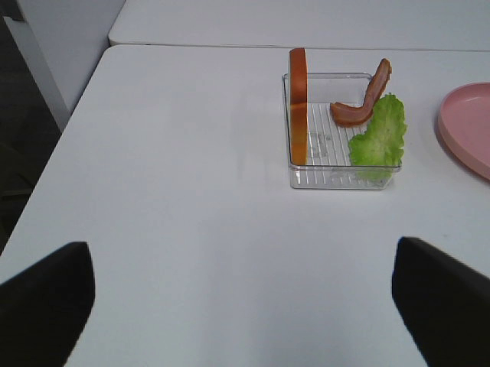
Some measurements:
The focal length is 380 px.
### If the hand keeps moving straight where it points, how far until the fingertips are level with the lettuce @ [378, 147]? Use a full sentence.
The along-axis distance from the fingertips to the lettuce @ [378, 147] works out to 38.0 centimeters.

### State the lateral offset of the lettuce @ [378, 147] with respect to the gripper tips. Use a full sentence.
Measured left/right from the fingertips, the lettuce @ [378, 147] sits 18.6 centimeters to the right.

